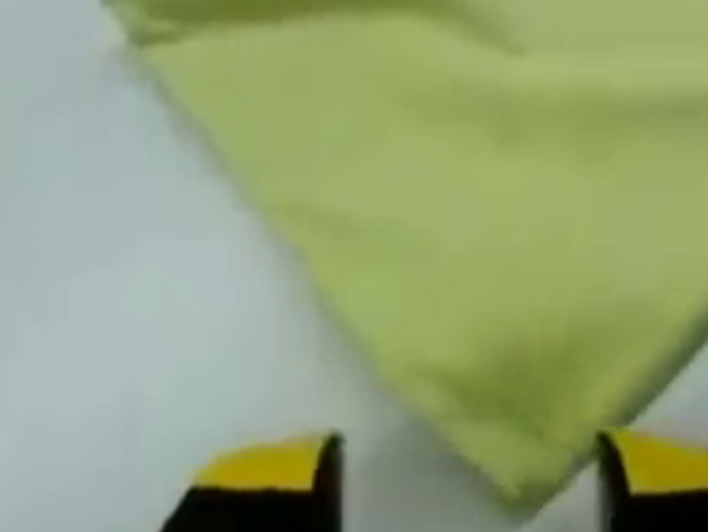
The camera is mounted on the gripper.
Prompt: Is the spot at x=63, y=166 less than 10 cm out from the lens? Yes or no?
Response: no

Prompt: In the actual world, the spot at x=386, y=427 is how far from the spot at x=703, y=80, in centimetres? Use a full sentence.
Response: Measured point to point, the spot at x=386, y=427 and the spot at x=703, y=80 are 15 cm apart.

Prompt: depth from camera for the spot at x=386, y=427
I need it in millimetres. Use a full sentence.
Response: The range from the camera to the spot at x=386, y=427 is 145 mm.

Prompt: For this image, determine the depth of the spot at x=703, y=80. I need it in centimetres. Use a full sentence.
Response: From where the picture was taken, the spot at x=703, y=80 is about 16 cm away.

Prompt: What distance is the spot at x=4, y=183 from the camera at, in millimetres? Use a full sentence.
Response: The camera sees the spot at x=4, y=183 at a depth of 173 mm.

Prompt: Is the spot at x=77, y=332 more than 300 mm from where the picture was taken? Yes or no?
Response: no

